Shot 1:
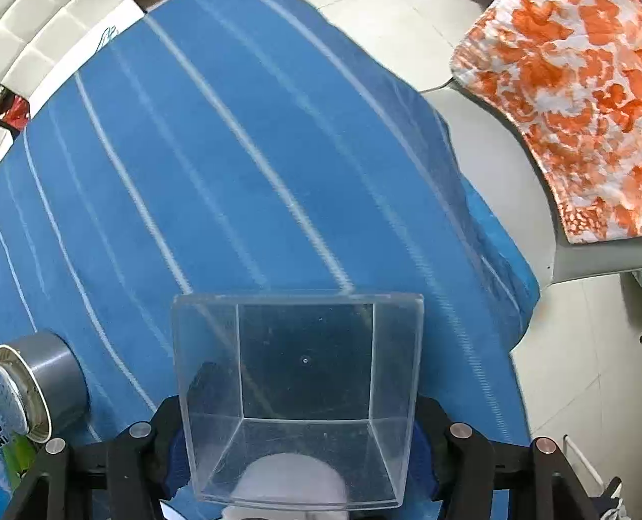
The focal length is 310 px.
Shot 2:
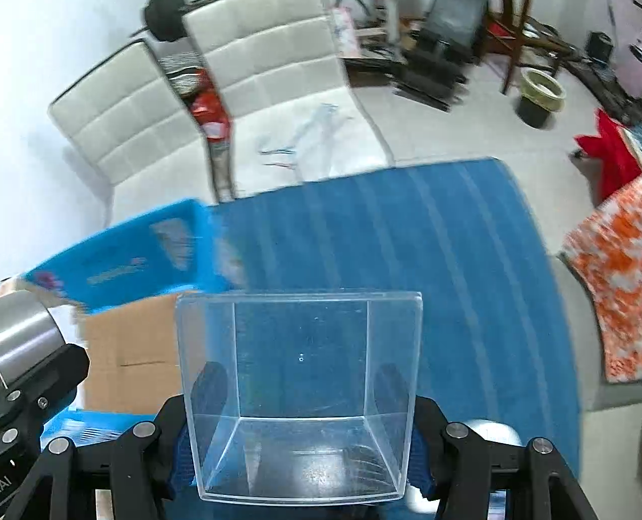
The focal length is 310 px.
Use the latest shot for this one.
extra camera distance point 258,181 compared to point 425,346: 0.503 meters
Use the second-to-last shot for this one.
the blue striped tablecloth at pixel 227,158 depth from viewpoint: 0.143 meters
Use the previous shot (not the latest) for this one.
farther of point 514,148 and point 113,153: Point 514,148
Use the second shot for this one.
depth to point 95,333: 0.337 meters
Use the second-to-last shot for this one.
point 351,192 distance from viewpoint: 0.140 meters
